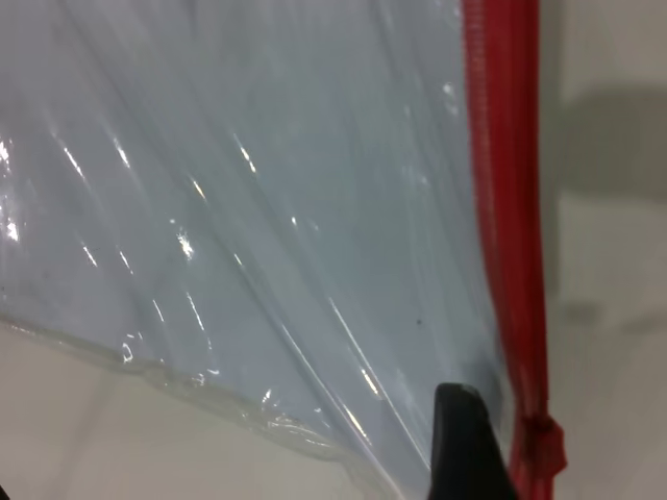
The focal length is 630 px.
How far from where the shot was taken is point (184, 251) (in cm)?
21.4

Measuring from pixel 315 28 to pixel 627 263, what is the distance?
0.11 meters

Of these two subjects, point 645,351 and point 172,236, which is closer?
point 645,351

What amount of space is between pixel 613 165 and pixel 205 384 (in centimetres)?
14.5

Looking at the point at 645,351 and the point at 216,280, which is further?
the point at 216,280

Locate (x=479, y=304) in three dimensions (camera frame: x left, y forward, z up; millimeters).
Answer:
(-44, 185, -14)

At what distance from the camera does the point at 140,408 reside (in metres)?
0.23

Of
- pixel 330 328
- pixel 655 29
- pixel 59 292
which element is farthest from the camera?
pixel 59 292

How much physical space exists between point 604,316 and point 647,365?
0.68 inches

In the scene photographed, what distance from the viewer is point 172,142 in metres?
0.21

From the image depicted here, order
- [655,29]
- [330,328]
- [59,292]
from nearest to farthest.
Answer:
[655,29] < [330,328] < [59,292]

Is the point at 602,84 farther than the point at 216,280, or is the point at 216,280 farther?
the point at 216,280

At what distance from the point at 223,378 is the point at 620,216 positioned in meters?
0.13

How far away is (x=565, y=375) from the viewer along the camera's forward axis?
182 millimetres

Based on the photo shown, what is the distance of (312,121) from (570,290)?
0.295 feet

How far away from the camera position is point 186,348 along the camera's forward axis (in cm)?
22.0

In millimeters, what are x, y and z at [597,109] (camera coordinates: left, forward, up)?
(-72, 170, 39)

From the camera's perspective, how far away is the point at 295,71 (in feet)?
0.64

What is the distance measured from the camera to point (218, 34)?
7.88 inches

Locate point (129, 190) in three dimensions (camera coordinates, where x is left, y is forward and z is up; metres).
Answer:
(0.068, 0.218, 0.022)

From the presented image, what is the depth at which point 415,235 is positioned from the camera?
0.19 metres

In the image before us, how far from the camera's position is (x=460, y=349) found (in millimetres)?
188

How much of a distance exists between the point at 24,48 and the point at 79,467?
0.505 feet
